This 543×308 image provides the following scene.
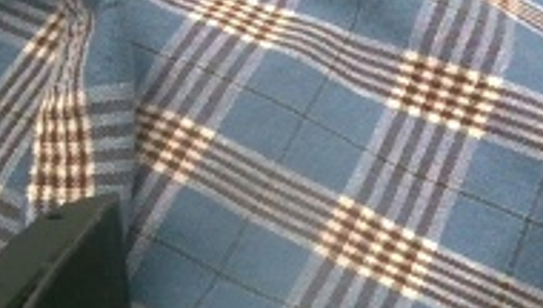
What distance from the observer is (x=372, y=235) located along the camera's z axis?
0.118 m

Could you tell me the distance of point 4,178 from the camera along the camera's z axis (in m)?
0.107

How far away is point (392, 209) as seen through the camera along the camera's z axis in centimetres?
12.0

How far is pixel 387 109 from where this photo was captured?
0.129 m

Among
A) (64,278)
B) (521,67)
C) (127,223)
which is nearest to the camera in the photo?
(64,278)

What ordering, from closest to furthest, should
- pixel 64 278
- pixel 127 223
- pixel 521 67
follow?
pixel 64 278 < pixel 127 223 < pixel 521 67

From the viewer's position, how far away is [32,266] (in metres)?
0.072

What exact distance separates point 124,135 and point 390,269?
54 millimetres

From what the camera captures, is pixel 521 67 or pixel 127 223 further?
pixel 521 67

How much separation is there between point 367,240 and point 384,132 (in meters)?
0.024

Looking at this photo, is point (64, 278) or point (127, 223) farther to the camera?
point (127, 223)

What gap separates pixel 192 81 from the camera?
5.27 inches

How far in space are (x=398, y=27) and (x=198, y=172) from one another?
5.4cm

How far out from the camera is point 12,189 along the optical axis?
4.15 inches

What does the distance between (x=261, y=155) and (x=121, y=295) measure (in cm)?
4.5

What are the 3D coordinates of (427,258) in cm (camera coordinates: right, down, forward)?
(2.9, 2.0, 11.5)

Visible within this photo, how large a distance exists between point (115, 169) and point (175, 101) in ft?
0.111

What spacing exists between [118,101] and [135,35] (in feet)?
0.116

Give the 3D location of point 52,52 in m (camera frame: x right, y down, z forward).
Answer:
(-0.042, -0.020, 0.123)

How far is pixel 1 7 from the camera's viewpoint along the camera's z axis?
134mm

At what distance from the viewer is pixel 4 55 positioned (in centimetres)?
12.6

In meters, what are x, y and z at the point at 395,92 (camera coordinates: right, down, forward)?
(0.026, -0.013, 0.130)
